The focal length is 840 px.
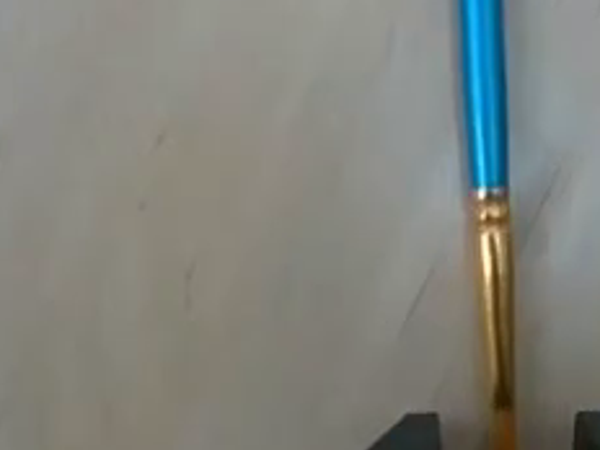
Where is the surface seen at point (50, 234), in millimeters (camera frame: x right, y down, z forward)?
(-29, 1, 105)

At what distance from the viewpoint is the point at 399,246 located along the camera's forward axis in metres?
0.10

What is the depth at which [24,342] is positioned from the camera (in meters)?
0.10

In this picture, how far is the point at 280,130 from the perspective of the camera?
10.4 cm

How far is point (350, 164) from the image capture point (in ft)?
0.34

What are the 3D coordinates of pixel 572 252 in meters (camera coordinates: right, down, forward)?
(0.035, 0.003, 0.104)

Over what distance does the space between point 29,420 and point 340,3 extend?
6.3 centimetres

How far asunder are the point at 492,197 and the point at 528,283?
0.01 meters

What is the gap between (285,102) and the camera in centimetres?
10.4

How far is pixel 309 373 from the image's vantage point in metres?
0.10

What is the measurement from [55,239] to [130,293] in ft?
0.04

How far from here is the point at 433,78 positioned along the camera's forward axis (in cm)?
10.4

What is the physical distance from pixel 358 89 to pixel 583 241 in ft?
0.11

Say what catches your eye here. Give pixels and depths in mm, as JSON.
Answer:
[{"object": "blue-handled brush", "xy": [479, 84], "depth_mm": 101}]

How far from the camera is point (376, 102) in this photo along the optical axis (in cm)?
10.4
